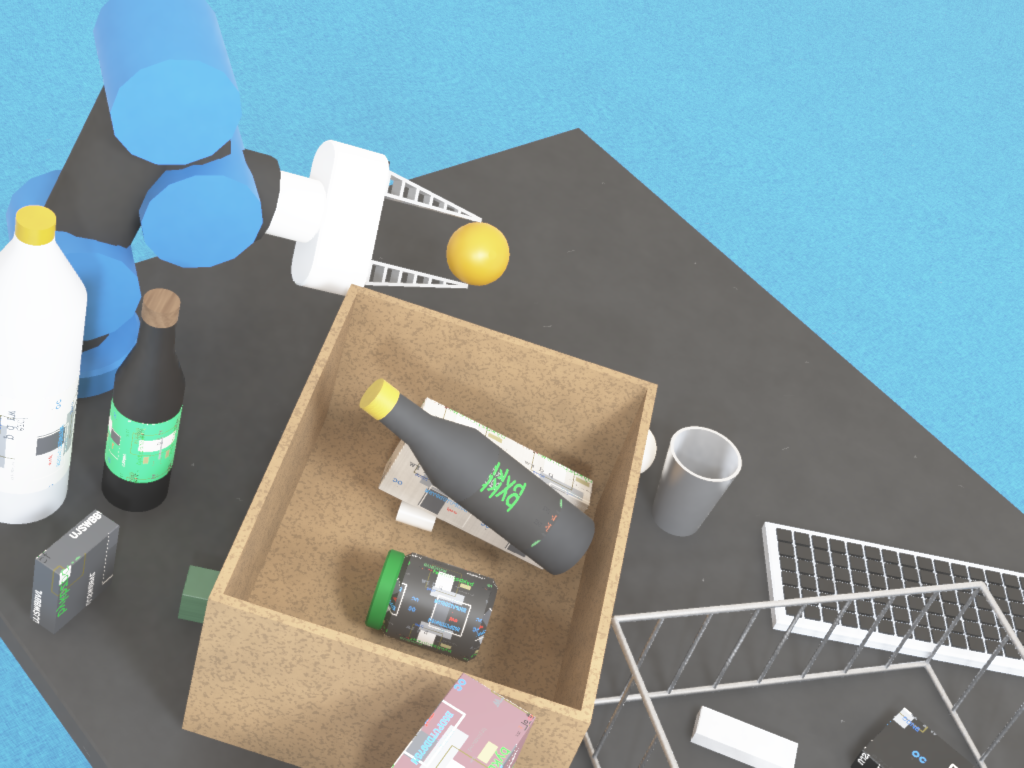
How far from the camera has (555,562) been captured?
4.607ft

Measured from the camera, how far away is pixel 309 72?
3510mm

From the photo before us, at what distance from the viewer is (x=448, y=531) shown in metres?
1.555

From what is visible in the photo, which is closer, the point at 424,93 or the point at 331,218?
the point at 331,218

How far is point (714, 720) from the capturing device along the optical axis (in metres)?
1.454

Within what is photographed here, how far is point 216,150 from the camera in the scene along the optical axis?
1410 mm

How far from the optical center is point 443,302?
1799 mm

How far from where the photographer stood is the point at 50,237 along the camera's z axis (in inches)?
49.79

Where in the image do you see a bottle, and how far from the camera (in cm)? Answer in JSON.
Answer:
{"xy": [486, 481], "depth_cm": 136.0}

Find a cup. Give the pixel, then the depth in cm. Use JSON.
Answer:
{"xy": [688, 490], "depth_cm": 157.8}

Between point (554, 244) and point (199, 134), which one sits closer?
point (199, 134)

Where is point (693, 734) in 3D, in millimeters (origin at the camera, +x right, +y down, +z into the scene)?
(161, 310, 1449)

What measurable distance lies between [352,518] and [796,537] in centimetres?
45.1

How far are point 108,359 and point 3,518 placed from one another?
0.656 ft

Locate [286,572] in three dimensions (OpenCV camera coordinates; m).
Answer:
(-0.202, 0.169, 1.470)

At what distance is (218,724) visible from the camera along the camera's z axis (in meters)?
1.318

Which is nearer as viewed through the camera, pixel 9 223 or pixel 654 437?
pixel 9 223

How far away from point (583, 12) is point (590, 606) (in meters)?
2.820

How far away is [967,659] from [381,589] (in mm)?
596
